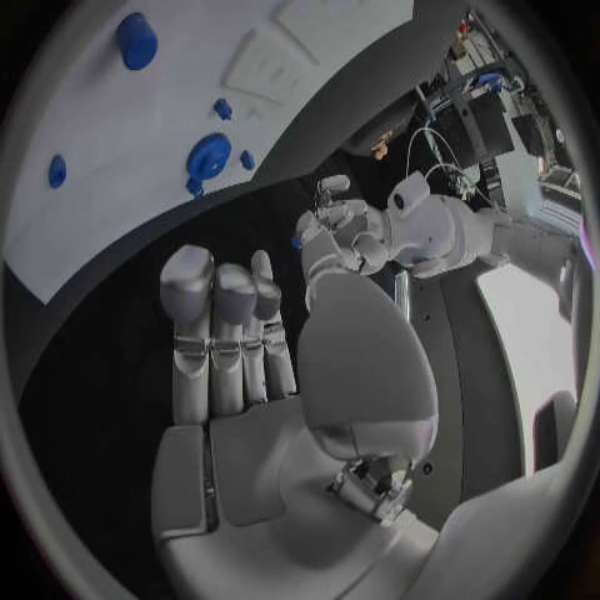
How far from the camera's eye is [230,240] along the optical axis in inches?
29.33

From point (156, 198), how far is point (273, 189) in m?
0.981

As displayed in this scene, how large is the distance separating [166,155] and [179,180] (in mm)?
50

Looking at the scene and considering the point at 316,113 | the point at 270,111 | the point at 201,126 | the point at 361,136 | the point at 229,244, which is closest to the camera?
the point at 201,126

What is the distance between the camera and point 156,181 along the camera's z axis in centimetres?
13.4

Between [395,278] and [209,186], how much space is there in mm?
2963

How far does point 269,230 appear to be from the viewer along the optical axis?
3.057ft

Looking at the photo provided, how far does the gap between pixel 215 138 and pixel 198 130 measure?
2.4 centimetres

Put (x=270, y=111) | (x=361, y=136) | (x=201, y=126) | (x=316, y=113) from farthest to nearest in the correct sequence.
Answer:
1. (x=361, y=136)
2. (x=316, y=113)
3. (x=270, y=111)
4. (x=201, y=126)

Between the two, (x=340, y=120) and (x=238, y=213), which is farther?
(x=238, y=213)

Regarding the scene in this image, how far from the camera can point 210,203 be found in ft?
0.943

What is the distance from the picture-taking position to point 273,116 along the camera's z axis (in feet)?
0.618

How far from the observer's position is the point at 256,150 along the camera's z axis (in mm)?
243

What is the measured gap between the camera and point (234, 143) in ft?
0.614

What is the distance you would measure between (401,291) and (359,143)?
6.360ft

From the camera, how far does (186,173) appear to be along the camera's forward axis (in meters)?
0.166

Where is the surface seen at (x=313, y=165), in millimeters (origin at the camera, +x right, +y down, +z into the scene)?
(68, -407, 559)

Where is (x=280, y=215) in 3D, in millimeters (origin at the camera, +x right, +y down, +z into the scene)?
(-91, -432, 1023)

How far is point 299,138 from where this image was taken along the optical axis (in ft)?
1.010

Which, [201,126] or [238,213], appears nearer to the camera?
[201,126]

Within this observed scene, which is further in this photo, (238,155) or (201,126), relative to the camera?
(238,155)

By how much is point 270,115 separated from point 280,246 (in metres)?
0.795

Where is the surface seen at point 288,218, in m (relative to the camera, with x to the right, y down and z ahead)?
(-0.045, -0.435, 1.067)
